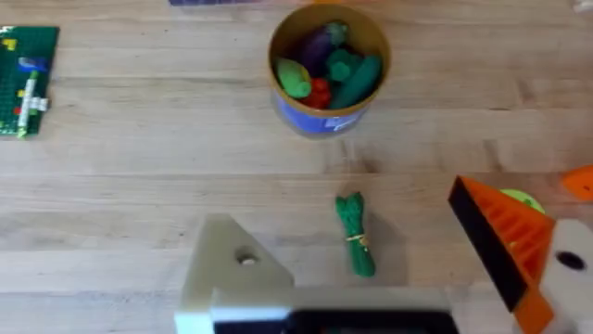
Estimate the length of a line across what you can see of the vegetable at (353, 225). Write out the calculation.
True size ≈ 9.5 cm
Endpoints: (348, 195), (362, 276)
Size in the image = √((362 − 348)² + (276 − 195)²) = 82 px
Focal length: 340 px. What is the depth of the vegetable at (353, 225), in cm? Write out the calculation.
Depth = focal length × true size ÷ size in the image = 340 × 9.5 ÷ 82 = 39.4 cm
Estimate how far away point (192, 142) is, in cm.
44.5
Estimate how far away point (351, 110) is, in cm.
36.2
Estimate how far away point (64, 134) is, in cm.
44.3
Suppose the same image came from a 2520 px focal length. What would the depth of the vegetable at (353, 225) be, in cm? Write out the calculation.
Depth = focal length × true size ÷ size in the image = 2520 × 9.5 ÷ 82 = 292.0 cm
